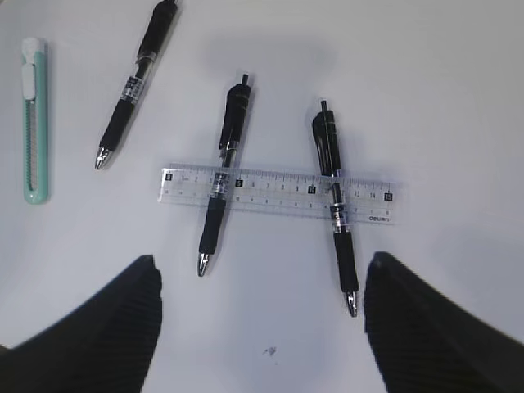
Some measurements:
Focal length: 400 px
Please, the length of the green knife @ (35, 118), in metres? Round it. 0.13 metres.
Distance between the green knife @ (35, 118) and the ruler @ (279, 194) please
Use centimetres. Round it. 19 centimetres.
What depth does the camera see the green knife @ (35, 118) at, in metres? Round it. 0.30 metres.
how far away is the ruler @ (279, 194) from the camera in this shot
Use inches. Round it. 11 inches.
